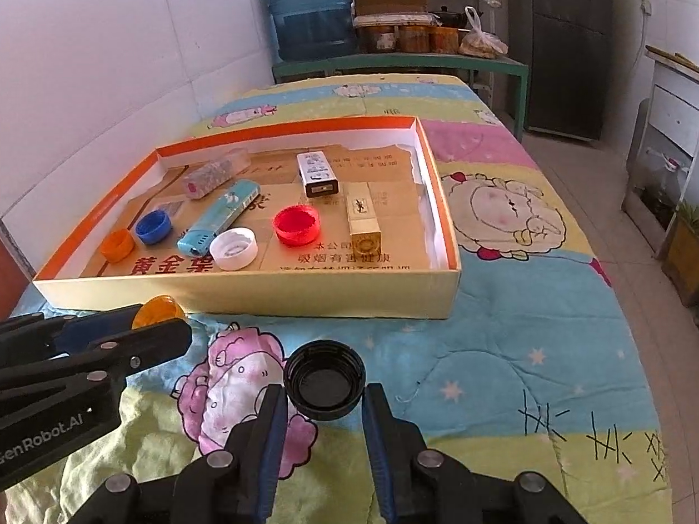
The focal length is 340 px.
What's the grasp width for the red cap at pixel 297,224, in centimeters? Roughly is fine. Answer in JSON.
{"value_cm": 3}
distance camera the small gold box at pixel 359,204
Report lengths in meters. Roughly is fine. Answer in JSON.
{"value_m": 0.21}
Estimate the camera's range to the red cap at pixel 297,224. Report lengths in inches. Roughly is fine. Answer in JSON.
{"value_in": 9}
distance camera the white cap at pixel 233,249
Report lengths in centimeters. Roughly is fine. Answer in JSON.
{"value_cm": 21}
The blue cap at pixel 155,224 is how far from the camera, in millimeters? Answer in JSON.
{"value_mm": 254}
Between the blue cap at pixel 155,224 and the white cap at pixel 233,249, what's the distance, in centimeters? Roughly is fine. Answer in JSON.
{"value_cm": 10}
